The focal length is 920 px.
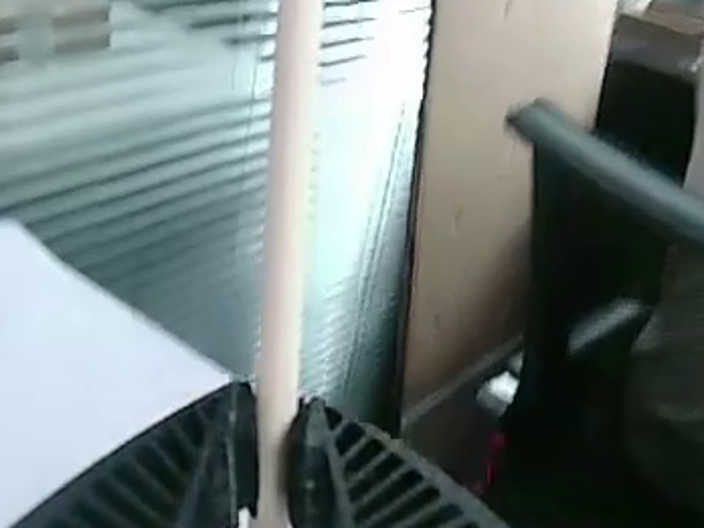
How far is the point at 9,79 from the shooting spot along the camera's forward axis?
2.197 ft

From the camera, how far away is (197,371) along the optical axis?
21.56 inches

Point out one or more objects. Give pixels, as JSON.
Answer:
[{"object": "single wooden chopstick", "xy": [290, 140]}]

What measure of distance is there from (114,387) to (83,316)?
70 mm

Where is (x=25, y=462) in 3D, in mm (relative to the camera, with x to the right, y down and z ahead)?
(-169, 103, 468)

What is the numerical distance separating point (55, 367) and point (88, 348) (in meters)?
0.025

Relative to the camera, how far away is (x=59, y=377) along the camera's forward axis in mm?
523

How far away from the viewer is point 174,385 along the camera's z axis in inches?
20.99

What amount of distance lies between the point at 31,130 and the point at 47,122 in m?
0.015

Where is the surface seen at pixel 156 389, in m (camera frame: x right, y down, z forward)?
(-0.114, 0.073, 0.529)

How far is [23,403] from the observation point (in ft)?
1.646

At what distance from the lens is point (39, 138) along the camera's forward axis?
71.1 centimetres

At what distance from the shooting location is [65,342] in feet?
1.804

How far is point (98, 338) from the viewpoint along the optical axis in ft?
1.826
